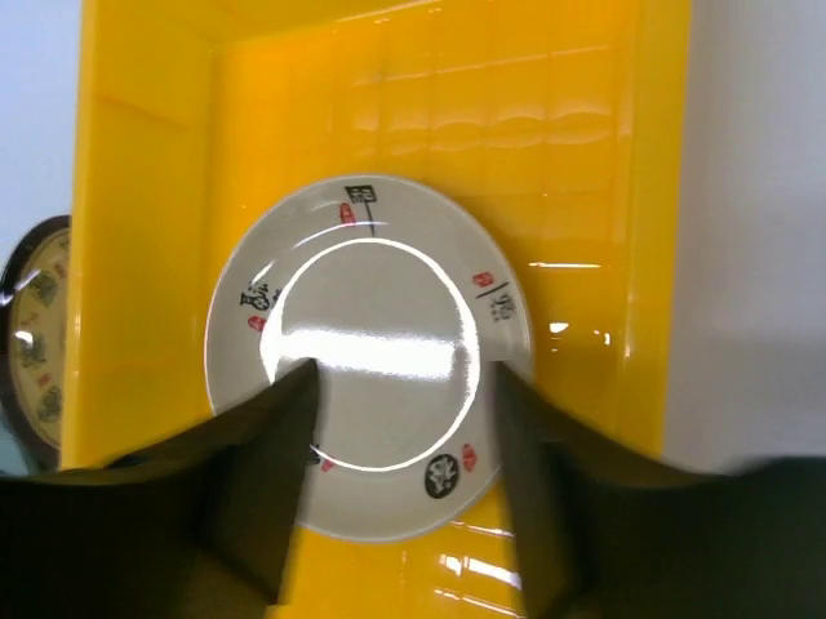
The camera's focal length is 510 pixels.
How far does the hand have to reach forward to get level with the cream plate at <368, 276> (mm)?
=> about 68 mm
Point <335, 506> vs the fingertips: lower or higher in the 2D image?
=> lower
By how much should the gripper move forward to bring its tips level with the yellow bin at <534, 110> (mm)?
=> about 106 mm
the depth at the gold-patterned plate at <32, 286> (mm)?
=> about 328 mm
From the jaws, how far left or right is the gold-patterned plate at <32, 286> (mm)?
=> 252 mm left
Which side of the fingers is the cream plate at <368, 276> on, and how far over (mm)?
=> 19 mm left
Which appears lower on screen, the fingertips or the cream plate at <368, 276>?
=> the fingertips
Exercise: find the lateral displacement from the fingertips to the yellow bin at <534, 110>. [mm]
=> 49 mm right
